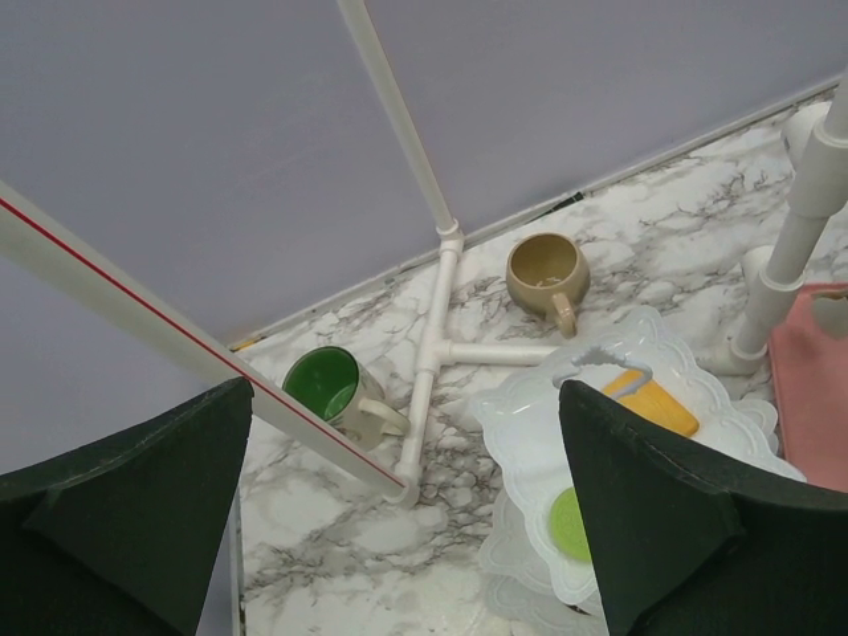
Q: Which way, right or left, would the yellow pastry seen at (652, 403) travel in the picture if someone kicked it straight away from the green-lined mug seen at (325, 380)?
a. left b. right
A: b
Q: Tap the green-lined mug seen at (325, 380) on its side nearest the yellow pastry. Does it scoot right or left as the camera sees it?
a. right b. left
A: b
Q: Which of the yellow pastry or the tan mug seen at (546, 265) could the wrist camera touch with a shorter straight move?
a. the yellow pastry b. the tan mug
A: a
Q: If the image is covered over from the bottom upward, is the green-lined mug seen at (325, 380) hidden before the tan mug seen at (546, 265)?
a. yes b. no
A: a
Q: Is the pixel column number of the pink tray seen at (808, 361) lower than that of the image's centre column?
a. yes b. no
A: b
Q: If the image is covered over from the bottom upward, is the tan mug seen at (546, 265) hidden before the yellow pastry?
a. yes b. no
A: b
